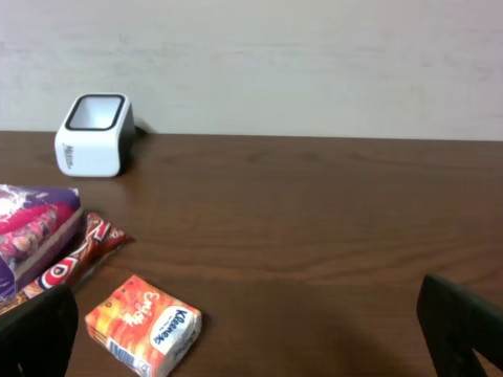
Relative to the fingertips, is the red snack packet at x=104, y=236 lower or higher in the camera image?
higher
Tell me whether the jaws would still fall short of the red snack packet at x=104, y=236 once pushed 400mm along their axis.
no
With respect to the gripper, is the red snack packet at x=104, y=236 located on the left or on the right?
left
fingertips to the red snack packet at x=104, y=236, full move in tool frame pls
left: 133mm / down: 108mm / forward: 206mm
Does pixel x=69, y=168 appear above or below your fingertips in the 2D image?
above
